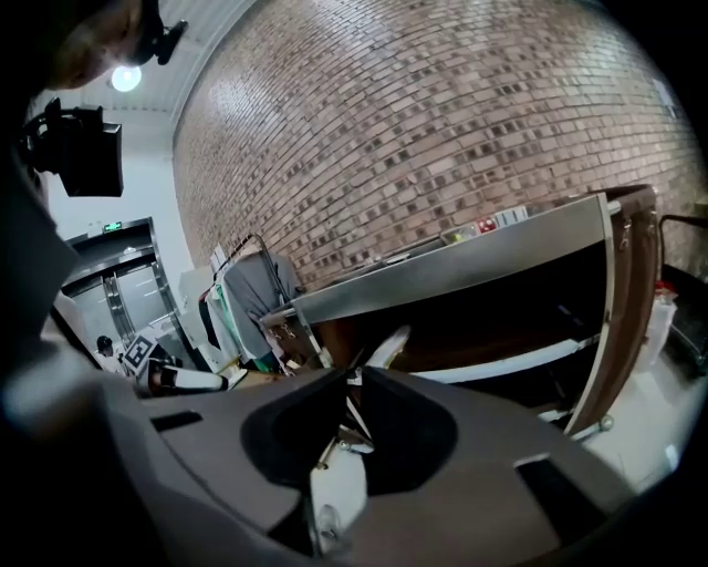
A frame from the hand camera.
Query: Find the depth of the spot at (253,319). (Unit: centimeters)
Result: ~78.7 cm
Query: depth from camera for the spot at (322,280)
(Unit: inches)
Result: ~39.7 in
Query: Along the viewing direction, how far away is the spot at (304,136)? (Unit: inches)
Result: ~29.4 in
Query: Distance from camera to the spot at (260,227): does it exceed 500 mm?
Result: yes
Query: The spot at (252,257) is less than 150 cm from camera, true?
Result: yes
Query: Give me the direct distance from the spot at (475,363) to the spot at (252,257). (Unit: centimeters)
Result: ~108.1 cm
